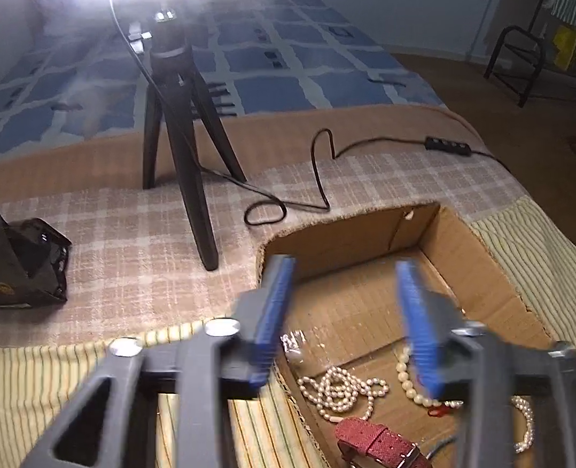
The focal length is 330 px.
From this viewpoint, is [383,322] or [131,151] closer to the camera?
[383,322]

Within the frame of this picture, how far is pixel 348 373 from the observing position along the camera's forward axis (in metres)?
0.225

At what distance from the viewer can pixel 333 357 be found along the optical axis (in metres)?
0.233

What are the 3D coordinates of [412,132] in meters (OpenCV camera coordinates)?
(0.182, -0.148, 0.444)

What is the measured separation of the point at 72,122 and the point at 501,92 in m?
1.927

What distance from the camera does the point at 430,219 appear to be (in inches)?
10.79

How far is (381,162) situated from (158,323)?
0.308 metres

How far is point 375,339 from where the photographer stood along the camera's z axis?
242 millimetres

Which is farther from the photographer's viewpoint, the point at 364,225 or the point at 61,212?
the point at 61,212

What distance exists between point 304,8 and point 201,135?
2.726 feet

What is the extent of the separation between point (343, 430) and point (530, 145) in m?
1.465

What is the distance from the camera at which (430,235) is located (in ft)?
0.926

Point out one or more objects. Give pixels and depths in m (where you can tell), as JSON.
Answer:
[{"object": "black tripod", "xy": [182, 143], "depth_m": 0.231}, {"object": "shallow cardboard box", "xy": [454, 235], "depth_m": 0.256}, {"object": "small pearl strand", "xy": [342, 390]}, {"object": "red watch", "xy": [380, 447], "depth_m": 0.147}]

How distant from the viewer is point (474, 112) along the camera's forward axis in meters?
1.231

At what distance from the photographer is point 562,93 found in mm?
1645

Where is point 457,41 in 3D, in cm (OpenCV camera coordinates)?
(101.3, -116.2, 156.1)

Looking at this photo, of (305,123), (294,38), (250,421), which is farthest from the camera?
(294,38)

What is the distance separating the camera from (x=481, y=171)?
394mm
